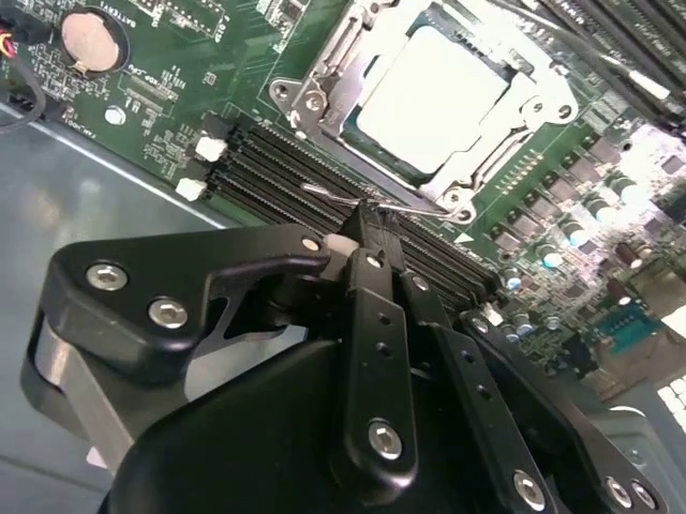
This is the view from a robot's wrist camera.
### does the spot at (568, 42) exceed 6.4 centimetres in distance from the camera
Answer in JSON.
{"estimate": true}

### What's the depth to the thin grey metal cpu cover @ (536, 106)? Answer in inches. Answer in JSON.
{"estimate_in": 6.2}

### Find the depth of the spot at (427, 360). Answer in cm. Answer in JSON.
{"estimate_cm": 9.8}

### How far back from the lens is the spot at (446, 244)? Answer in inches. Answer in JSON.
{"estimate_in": 7.8}

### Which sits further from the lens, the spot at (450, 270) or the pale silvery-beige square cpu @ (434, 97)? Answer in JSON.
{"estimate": "spot at (450, 270)"}

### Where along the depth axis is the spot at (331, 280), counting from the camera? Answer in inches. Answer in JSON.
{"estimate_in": 4.4}

